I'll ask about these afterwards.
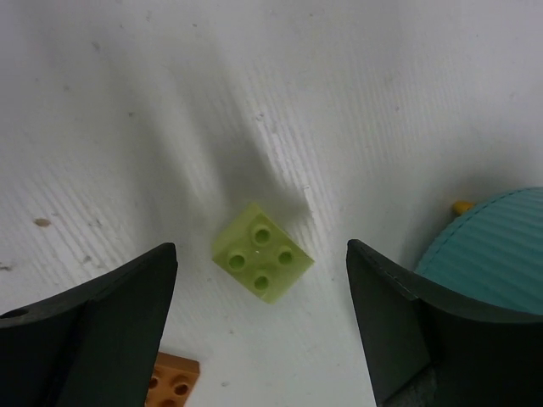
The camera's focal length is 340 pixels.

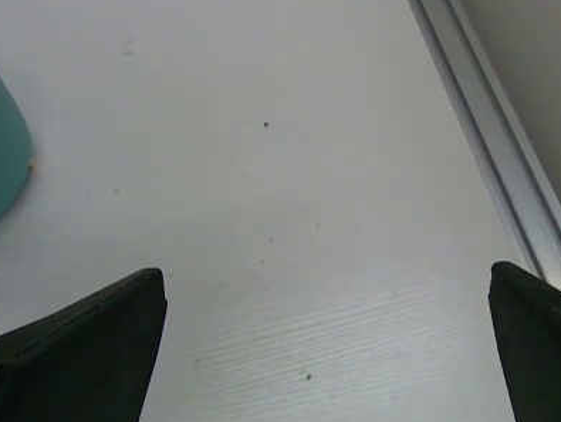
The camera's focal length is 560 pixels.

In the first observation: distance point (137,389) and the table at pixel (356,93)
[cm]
15.4 cm
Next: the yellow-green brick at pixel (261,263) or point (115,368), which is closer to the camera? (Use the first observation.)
Point (115,368)
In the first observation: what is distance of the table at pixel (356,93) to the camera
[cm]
16.5 cm
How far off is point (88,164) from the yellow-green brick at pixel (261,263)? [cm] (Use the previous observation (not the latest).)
8.8 cm
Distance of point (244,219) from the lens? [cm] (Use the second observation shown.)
42.5 cm
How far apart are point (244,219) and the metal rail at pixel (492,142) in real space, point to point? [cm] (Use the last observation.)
22.1 cm
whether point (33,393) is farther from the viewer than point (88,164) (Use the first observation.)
No
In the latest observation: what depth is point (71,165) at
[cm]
45.2 cm
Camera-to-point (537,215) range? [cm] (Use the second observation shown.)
43.4 cm
